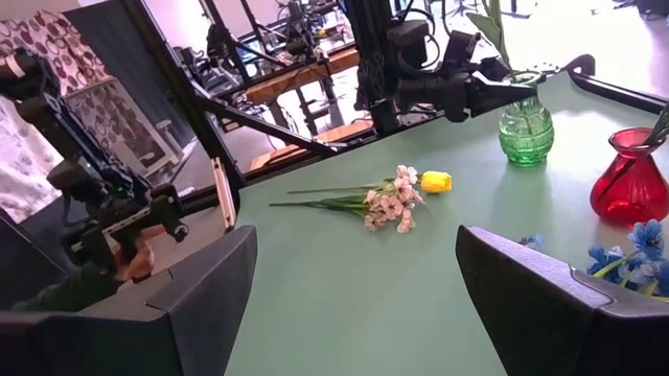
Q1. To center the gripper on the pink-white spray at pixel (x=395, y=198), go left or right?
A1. right

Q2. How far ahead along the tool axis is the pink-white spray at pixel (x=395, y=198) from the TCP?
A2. 376 millimetres

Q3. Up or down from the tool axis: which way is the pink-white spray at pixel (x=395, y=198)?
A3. down

